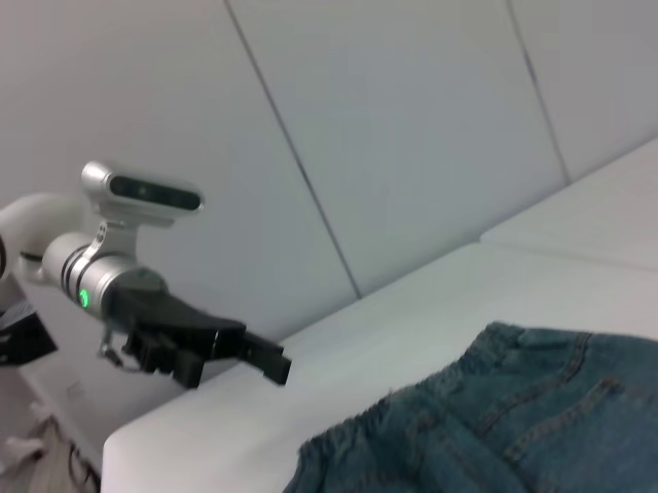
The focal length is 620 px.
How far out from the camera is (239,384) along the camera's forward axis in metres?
0.757

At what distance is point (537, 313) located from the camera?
60.5 cm

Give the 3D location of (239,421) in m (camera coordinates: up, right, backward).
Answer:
(-0.184, -0.102, -0.663)

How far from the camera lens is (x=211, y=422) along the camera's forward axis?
0.690 metres

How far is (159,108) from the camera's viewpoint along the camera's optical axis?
2.386ft

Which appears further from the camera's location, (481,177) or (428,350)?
(481,177)

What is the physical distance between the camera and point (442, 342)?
633 mm

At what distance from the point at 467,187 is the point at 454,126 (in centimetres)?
8.6

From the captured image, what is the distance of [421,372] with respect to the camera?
1.951 ft

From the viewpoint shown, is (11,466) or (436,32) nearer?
(436,32)

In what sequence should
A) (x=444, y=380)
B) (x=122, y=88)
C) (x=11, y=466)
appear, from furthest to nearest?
(x=11, y=466), (x=122, y=88), (x=444, y=380)

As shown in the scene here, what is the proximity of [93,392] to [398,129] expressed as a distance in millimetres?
517

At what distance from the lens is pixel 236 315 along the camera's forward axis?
0.814m

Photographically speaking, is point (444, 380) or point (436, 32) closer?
point (444, 380)

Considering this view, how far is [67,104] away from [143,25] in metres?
0.122

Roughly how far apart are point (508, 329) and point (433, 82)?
395 millimetres

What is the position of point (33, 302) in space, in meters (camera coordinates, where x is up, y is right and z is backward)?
(-0.066, -0.364, -0.758)

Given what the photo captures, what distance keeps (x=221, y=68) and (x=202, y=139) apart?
8.6cm

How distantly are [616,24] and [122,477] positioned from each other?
0.846 m

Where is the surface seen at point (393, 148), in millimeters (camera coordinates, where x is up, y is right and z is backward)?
(131, 76, -817)

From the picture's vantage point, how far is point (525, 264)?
0.731 meters

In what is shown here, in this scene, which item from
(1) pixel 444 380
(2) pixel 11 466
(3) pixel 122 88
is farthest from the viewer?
(2) pixel 11 466

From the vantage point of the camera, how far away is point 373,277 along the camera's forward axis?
85.8 centimetres
